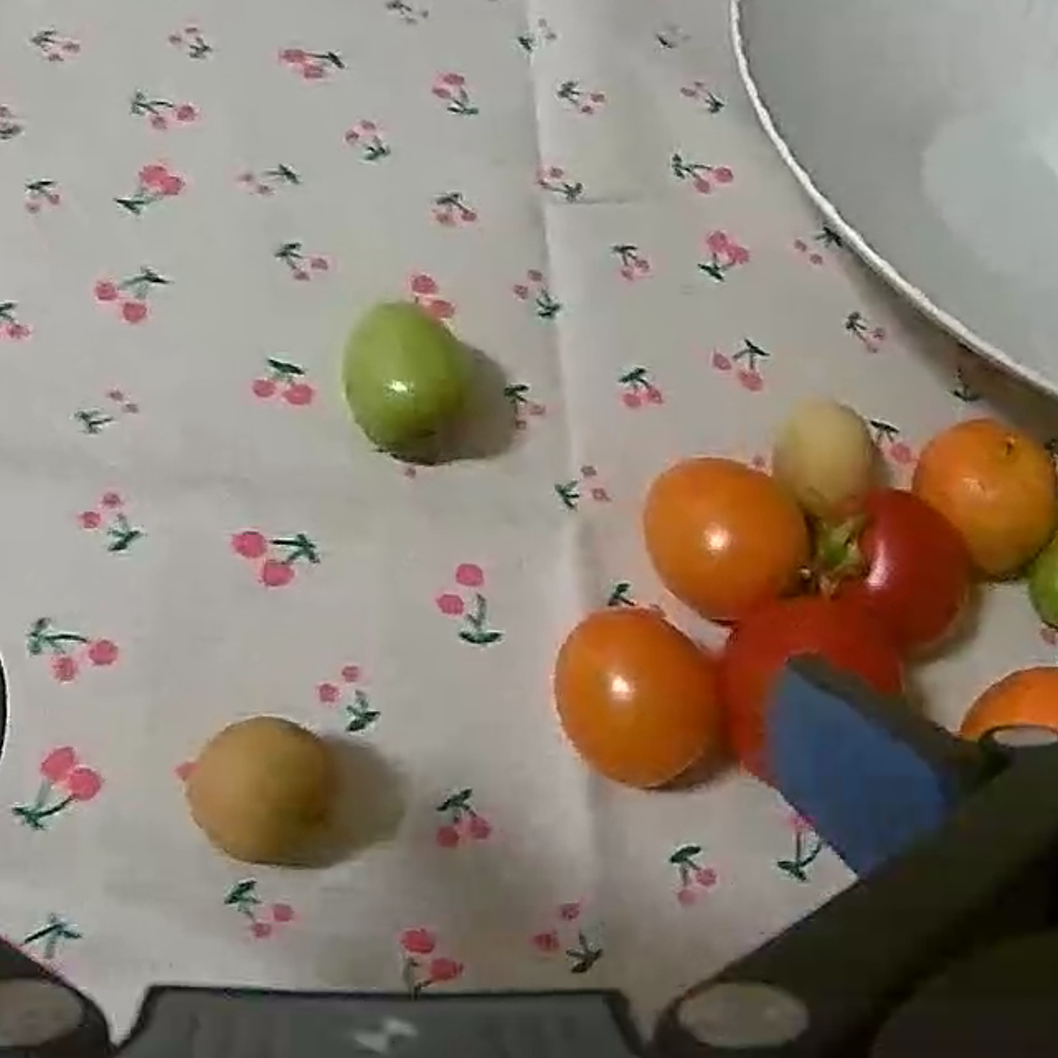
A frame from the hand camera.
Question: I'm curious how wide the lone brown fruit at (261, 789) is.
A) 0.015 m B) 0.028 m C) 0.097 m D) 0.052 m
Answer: B

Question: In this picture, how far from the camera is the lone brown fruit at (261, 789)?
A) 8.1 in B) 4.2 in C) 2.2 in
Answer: A

